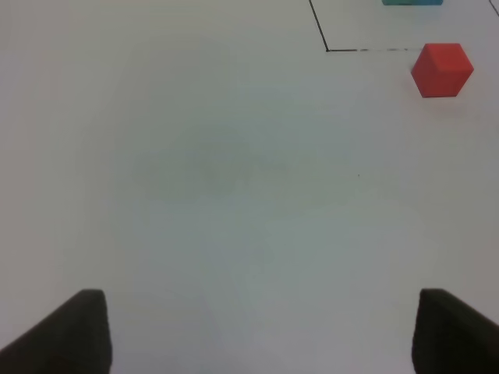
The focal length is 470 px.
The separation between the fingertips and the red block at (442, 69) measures 42.5 centimeters.
